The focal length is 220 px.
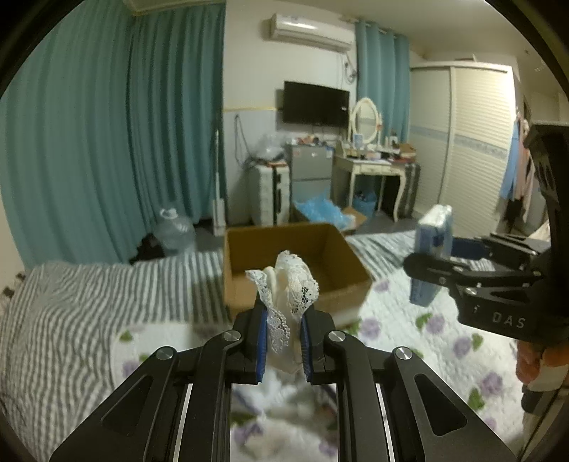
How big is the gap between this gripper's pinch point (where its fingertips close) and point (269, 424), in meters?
0.24

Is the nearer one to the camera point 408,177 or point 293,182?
point 293,182

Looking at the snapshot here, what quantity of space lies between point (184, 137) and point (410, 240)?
6.342 ft

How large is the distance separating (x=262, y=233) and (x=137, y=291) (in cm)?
30.7

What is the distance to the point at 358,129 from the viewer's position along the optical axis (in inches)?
80.82

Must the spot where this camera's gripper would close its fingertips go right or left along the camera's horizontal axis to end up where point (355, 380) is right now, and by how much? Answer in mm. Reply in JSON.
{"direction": "right", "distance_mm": 21}

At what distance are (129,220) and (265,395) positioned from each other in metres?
1.85

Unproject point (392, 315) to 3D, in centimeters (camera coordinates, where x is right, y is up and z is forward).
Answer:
(21.7, -15.1, 38.0)

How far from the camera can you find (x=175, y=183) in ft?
6.12

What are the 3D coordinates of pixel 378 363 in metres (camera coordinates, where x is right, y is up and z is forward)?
(0.033, -0.043, 0.062)

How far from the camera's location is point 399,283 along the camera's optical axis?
433 millimetres

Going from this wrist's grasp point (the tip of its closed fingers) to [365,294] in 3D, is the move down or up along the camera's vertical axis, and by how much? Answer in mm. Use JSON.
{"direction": "down", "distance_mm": 49}

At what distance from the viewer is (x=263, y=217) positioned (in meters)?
1.86

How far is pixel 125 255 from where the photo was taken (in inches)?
54.10

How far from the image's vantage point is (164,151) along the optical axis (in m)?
1.72

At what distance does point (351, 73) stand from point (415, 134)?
108.5 centimetres

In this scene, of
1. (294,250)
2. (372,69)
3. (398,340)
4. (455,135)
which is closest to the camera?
(398,340)

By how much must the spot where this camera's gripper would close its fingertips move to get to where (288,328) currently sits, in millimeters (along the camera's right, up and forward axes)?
(3, -8, -33)

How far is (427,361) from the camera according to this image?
27.9 centimetres

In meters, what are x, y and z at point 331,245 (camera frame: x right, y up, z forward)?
(0.100, -0.013, 0.445)

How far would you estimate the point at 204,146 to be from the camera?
1.84 meters

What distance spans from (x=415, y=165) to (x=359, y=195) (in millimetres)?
775

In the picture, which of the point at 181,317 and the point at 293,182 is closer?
the point at 181,317

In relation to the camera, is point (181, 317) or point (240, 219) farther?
point (240, 219)

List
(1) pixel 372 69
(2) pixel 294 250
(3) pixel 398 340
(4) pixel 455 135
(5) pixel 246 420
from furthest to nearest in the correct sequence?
(1) pixel 372 69
(4) pixel 455 135
(2) pixel 294 250
(3) pixel 398 340
(5) pixel 246 420

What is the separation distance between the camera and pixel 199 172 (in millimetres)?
1936

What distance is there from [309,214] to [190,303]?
4.355 ft
